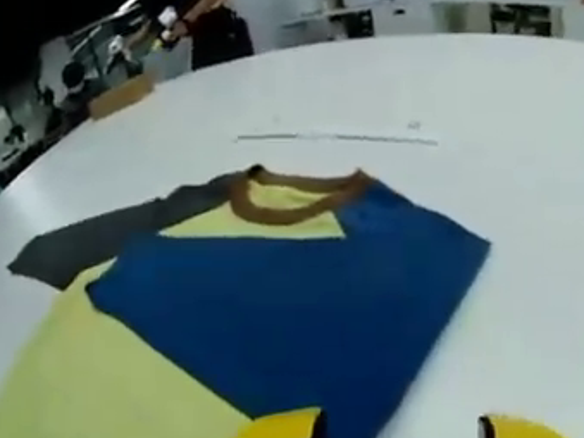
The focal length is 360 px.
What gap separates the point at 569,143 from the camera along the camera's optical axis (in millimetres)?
265

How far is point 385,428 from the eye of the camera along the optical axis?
14.0 cm

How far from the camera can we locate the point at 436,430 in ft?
0.428

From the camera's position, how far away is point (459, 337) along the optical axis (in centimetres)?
16.3

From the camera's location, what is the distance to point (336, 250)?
0.782 ft

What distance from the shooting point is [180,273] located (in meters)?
0.276

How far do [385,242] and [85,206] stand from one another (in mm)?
504

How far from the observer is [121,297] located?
279 millimetres

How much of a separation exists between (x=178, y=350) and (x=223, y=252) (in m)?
0.087

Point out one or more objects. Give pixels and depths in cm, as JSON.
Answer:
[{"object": "folded blue sleeve", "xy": [290, 302], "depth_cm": 21.3}]

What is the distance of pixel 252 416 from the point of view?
0.163 metres

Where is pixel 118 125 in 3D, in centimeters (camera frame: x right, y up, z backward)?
(-56.6, 29.3, -104.0)

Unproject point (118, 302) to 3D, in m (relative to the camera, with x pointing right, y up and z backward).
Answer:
(-0.149, -0.064, -0.275)

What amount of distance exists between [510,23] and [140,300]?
503.9 centimetres

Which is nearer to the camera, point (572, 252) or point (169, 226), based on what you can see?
point (572, 252)

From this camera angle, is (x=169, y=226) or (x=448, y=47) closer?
(x=169, y=226)

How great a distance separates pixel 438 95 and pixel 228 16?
1.447 m

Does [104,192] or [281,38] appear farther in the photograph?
[281,38]
